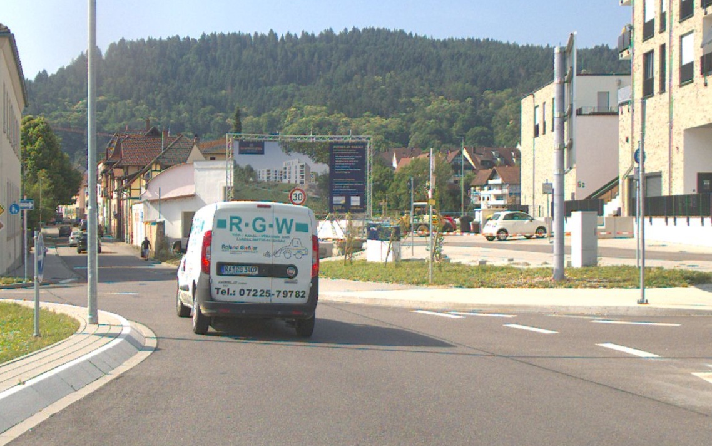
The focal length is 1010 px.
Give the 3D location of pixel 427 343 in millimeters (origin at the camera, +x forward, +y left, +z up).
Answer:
(14492, -1003, -1630)

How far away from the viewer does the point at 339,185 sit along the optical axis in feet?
149

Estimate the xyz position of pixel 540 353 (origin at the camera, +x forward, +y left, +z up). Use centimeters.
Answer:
(1370, -244, -165)

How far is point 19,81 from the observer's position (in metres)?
48.2

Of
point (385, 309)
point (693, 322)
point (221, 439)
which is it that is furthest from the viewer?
point (385, 309)

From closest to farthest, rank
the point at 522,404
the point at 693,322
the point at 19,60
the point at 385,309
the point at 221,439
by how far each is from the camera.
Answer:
the point at 221,439 < the point at 522,404 < the point at 693,322 < the point at 385,309 < the point at 19,60

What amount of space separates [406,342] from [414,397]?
203 inches

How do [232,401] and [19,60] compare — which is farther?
[19,60]

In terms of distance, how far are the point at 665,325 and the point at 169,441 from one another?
12032 mm

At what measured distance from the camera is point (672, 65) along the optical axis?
53.8 m

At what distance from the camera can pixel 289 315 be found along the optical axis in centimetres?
1376

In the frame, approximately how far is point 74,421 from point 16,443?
0.84m

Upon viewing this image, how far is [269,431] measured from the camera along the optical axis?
7.57 m

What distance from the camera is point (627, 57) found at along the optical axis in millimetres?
62208

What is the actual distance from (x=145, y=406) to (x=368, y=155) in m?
37.7

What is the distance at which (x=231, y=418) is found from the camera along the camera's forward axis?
813 centimetres

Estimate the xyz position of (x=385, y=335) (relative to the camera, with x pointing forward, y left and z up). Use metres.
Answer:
(15.35, -0.43, -1.62)

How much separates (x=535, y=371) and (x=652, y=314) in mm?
7996

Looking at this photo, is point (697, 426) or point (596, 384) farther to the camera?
point (596, 384)

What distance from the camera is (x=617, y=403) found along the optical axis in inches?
376

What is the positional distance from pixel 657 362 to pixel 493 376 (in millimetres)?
2769

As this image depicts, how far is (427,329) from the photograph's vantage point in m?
16.6
